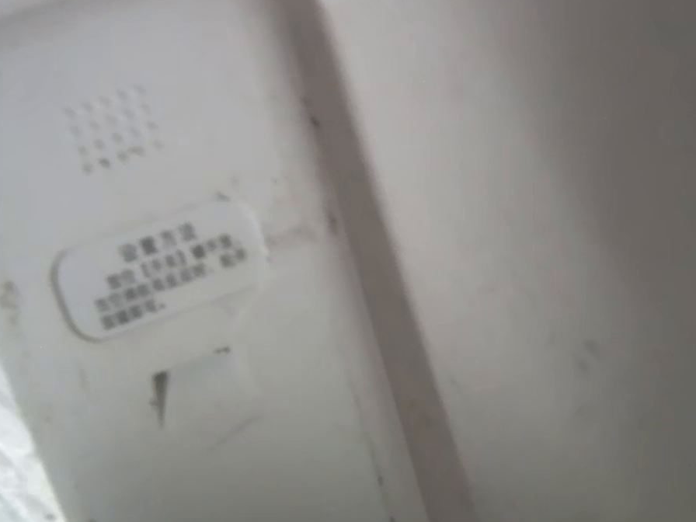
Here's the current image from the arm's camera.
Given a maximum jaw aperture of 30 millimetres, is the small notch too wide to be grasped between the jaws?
no
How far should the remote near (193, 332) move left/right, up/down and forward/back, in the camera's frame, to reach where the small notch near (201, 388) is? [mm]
1 right; 8 down; 0 forward
